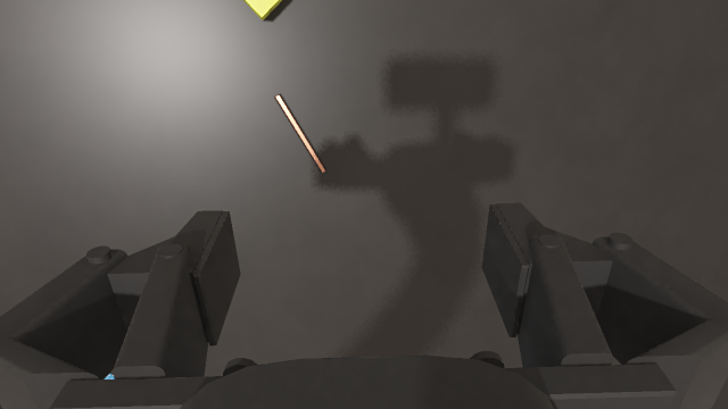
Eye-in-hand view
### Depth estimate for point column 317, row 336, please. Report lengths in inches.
17.7 inches

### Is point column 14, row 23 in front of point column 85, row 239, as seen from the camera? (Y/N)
Y

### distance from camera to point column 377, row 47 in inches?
15.1 inches

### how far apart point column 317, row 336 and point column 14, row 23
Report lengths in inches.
13.5 inches

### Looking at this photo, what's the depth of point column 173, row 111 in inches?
14.5 inches

